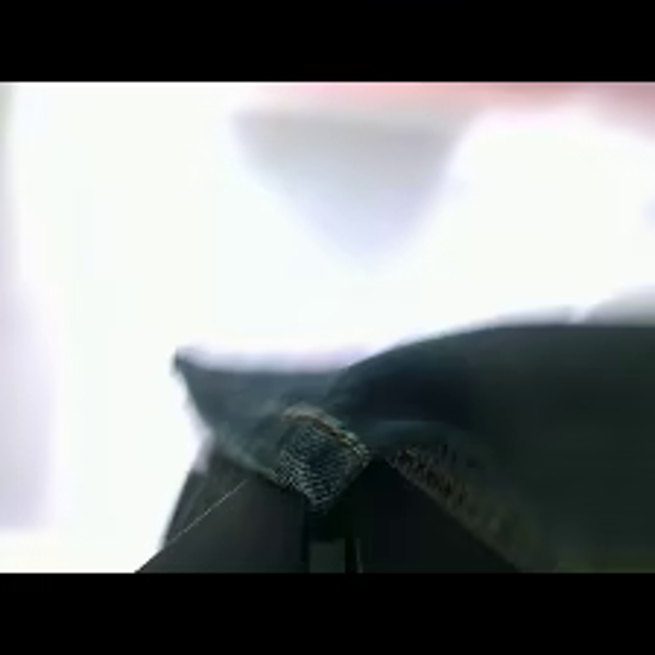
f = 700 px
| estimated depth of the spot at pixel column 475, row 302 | 0.37 metres. |
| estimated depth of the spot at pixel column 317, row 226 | 0.37 metres. |
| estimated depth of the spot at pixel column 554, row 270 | 0.37 metres. |
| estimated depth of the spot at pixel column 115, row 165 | 0.38 metres. |
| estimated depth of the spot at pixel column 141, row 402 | 0.38 metres. |
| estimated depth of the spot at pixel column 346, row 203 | 0.37 metres. |
